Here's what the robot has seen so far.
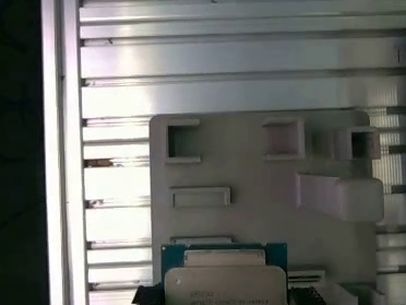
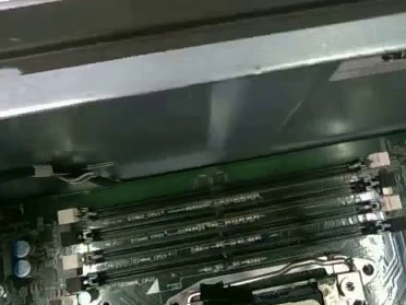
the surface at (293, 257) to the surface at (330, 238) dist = 0.020 meters.
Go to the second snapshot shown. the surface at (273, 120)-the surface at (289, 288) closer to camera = The surface at (273, 120).
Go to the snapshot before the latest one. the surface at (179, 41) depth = 0.429 meters.
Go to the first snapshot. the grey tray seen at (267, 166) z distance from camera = 0.421 meters.
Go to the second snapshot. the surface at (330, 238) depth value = 0.214 meters.
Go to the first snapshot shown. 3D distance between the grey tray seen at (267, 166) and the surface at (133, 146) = 0.132 meters.
